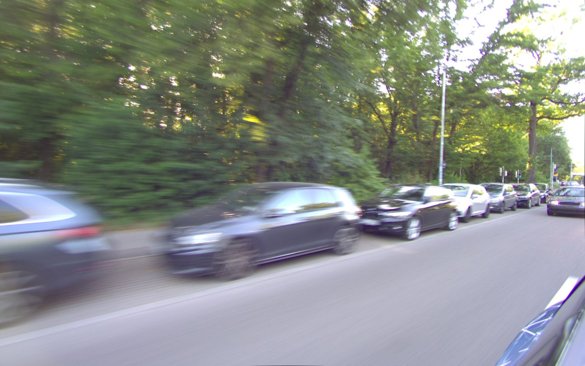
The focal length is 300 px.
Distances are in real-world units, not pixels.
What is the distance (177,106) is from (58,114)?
4.25 metres

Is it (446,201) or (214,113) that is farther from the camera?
(214,113)

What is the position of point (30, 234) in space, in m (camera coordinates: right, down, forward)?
(-2.75, 0.56, 3.22)

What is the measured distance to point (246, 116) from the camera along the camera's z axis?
35.9 ft

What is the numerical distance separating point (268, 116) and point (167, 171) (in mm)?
3988

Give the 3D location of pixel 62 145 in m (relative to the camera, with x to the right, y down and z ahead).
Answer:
(-6.32, -0.91, 8.46)

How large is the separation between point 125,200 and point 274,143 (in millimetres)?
6615

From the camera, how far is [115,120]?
790 centimetres

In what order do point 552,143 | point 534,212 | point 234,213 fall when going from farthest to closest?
point 552,143, point 534,212, point 234,213

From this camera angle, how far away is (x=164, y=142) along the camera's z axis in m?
8.97

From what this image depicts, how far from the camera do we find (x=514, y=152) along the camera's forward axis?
42222 mm

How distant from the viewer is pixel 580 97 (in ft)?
88.2

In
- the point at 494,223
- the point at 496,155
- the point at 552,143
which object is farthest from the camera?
the point at 552,143

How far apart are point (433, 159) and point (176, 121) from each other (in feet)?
64.4

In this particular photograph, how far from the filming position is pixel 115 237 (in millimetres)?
6980

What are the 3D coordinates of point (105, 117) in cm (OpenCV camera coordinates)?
(-500, -164, 825)

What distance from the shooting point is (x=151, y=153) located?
8780 mm

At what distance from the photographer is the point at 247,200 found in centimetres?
545

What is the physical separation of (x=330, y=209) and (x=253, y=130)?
17.6 feet

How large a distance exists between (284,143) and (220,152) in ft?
11.3

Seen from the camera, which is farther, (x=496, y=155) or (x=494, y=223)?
(x=496, y=155)

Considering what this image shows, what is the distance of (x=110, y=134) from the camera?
8345 mm

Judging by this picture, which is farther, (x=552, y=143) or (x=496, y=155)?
(x=552, y=143)
